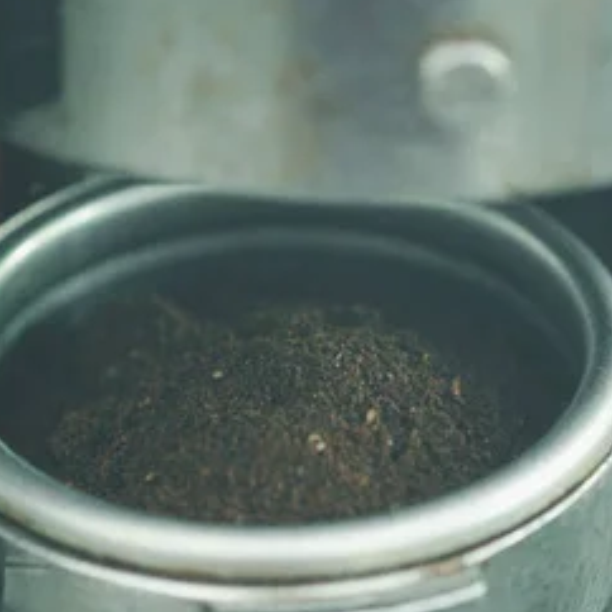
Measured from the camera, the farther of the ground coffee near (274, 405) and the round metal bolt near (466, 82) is the ground coffee.
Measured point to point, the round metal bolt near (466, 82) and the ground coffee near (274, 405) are 4.8 centimeters apart.
